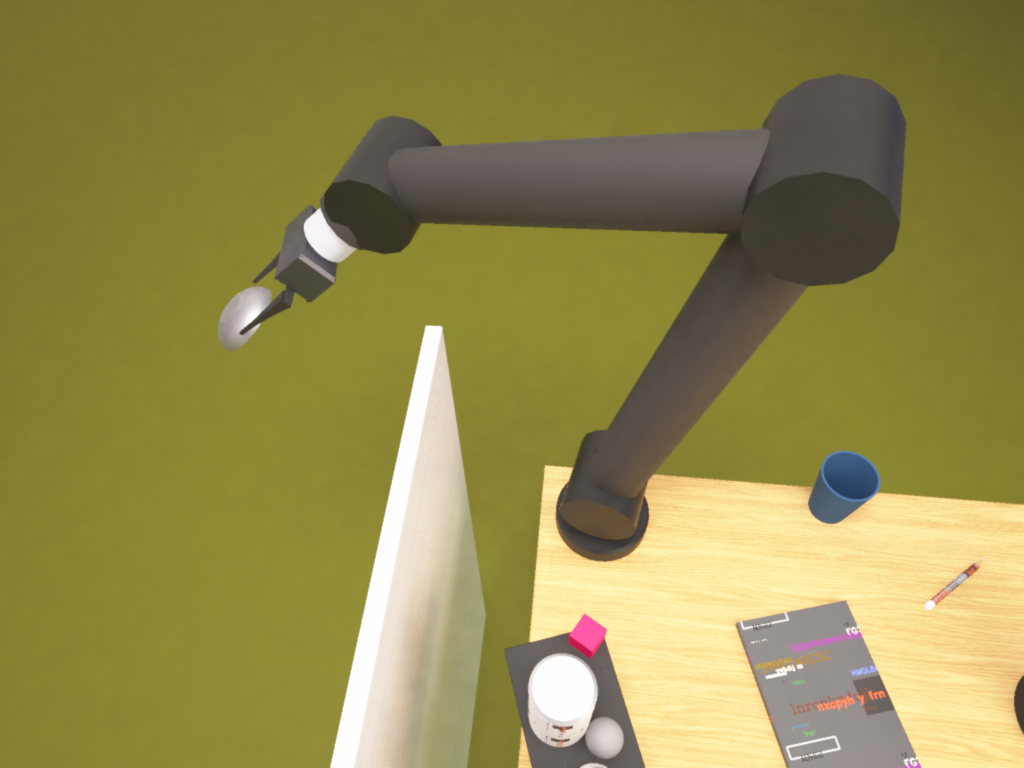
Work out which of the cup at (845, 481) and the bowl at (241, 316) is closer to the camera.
The bowl.

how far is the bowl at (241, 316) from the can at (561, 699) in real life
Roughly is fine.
Approximately 23 inches.

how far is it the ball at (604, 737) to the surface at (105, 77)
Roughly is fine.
Approximately 136 inches.

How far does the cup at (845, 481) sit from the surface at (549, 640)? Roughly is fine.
Approximately 21 inches.

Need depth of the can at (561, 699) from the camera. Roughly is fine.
Approximately 28 inches.

